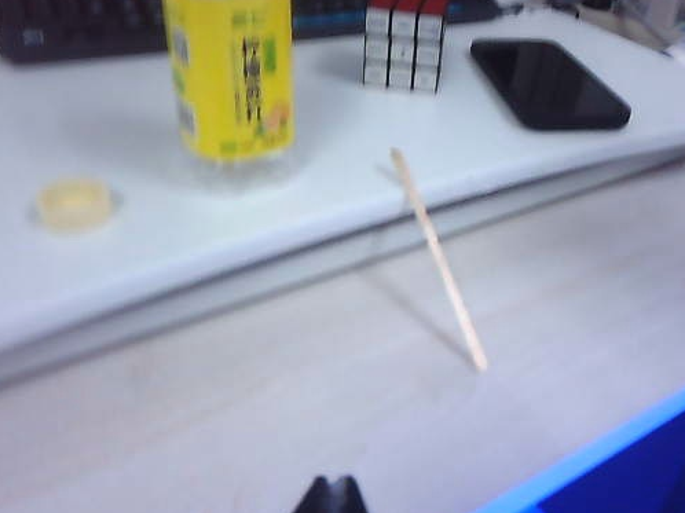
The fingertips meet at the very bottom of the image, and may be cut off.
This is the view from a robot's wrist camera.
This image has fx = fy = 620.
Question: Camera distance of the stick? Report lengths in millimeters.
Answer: 338 millimeters

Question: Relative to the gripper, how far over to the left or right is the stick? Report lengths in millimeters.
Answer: 48 millimeters right

